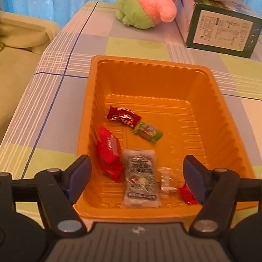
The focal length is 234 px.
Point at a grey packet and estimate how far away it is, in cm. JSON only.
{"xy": [140, 178], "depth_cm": 28.1}
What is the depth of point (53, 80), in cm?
42.6
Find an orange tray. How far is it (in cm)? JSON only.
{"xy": [210, 93], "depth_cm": 38.2}
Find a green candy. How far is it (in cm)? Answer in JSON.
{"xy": [149, 132], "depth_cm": 35.0}
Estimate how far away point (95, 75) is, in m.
0.350
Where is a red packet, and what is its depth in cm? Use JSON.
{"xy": [109, 152], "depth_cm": 26.9}
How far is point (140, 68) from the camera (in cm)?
39.9
